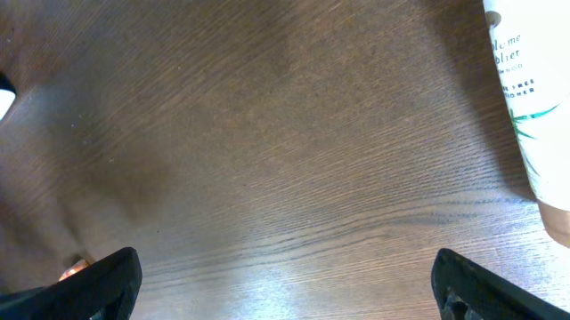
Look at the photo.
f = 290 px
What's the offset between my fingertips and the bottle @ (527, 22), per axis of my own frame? 4.0 inches to the right, 2.9 inches up and 2.4 inches forward.
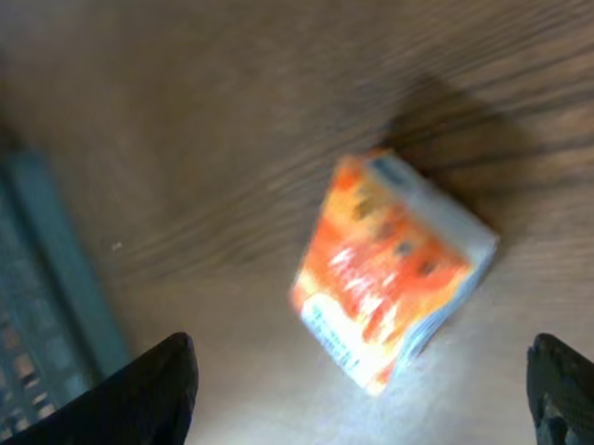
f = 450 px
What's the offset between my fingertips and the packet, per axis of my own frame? 0.5 inches to the right, 0.2 inches up and 1.5 inches forward.
